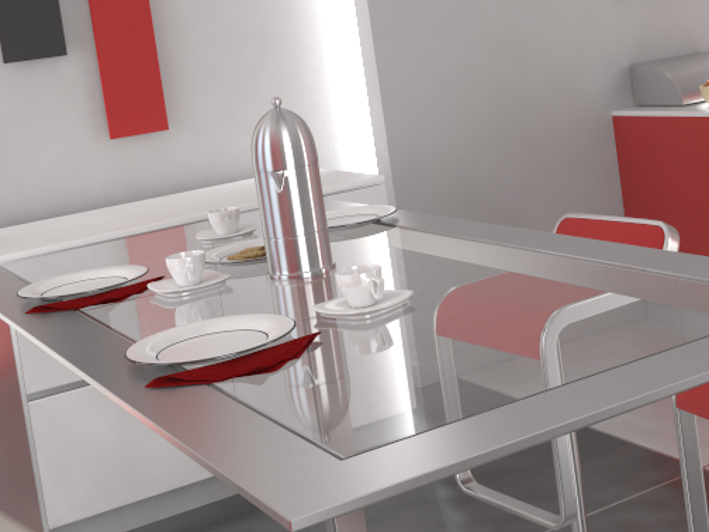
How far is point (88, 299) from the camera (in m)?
1.996
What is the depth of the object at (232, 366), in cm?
148.1
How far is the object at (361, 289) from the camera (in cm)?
169.4
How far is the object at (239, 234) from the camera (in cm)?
246.6
